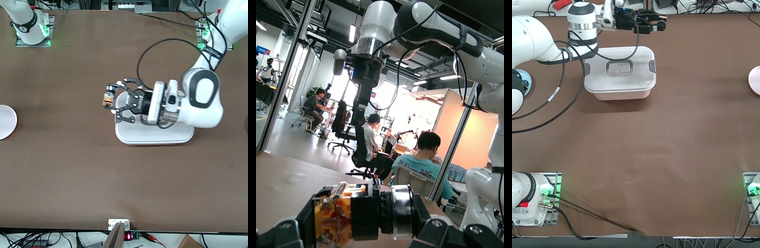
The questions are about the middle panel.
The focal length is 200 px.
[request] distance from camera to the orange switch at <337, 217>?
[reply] 0.127 metres
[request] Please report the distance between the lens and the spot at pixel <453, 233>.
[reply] 0.107 metres
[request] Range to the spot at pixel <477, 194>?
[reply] 0.763 metres
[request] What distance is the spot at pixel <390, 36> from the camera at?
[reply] 0.557 metres
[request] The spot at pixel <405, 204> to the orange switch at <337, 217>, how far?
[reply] 0.044 metres
